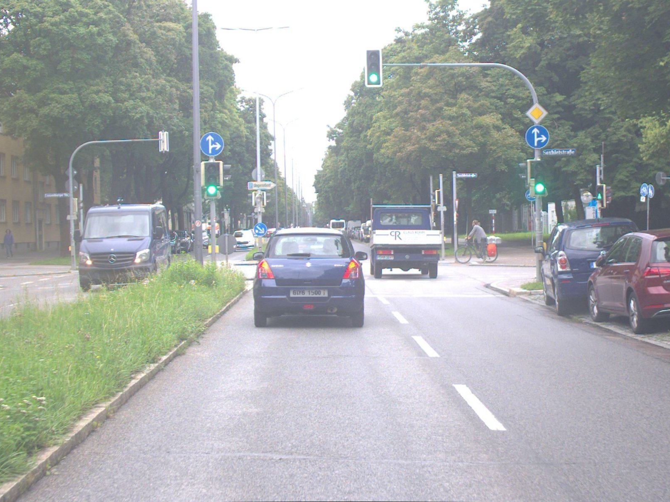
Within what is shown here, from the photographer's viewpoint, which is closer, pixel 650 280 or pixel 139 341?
pixel 139 341

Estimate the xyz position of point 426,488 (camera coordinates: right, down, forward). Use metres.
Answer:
(0.54, 1.38, 8.35)

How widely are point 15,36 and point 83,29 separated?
3.27m

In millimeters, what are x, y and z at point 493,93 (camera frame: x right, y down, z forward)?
(8144, -8042, 73659)

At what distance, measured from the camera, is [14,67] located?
67.9m

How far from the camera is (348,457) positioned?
9.40 m

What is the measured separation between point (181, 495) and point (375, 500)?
1.10 m

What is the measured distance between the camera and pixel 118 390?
1166cm

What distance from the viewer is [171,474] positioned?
8.80m

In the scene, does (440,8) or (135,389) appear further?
(440,8)

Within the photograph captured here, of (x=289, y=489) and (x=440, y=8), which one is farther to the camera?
(x=440, y=8)

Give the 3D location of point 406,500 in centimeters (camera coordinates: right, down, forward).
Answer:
(41, 140, 811)

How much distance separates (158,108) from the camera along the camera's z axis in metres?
68.6

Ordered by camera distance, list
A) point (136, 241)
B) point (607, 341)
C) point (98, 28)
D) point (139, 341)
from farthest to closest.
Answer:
1. point (98, 28)
2. point (136, 241)
3. point (607, 341)
4. point (139, 341)

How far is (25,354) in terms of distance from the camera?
11285 millimetres

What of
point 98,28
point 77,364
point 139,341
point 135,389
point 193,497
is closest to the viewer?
point 193,497

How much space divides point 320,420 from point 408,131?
59.5 metres

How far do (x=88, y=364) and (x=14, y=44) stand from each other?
59.9 metres

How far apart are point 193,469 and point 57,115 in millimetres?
59766

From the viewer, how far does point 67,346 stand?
12469 millimetres

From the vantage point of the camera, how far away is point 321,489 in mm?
8313

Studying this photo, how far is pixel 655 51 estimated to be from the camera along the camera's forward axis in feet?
82.1

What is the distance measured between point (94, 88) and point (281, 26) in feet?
35.0
